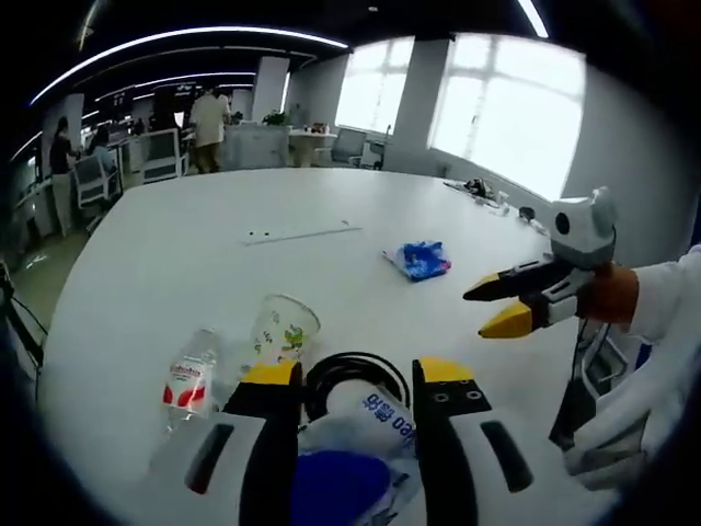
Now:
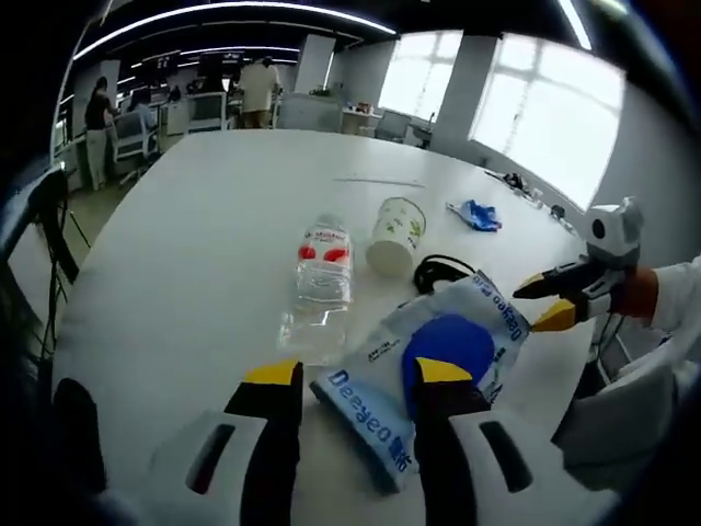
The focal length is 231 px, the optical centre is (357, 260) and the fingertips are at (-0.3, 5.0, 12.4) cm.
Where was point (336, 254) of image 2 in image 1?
[187, 397]
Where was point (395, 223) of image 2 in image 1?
[264, 338]
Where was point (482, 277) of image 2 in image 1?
[383, 392]
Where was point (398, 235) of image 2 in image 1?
[264, 355]
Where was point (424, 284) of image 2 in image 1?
[320, 392]
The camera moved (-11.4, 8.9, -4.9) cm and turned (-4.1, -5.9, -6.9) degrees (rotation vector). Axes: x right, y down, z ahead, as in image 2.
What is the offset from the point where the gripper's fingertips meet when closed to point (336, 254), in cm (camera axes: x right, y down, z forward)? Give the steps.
Same point in image 1: (187, 397)
Lens distortion: too large to triangulate
Depth by eye ≈ 19.1 cm
Right of the camera = (x − centre x) × depth / focal length = (336 − 357) × 19.1 / 231 = -1.7 cm
Down from the camera = (y − centre y) × depth / focal length = (254 − 260) × 19.1 / 231 = -0.5 cm
Offset = (right, down, depth) − fingertips = (-1.7, -0.5, 19.1) − (-0.3, 5.0, 12.4) = (-1.4, -5.5, 6.7) cm
Between the fingers? no
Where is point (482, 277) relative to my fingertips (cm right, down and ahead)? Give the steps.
Same point in image 1: (383, 392)
Lens distortion: too large to triangulate
Depth by eye ≈ 23.5 cm
Right of the camera ≈ 14.2 cm
Down from the camera ≈ 1.9 cm
Offset = (right, down, depth) − fingertips = (14.2, 1.9, 23.5) − (-0.3, 5.0, 12.4) = (14.5, -3.1, 11.1) cm
Between the fingers? no
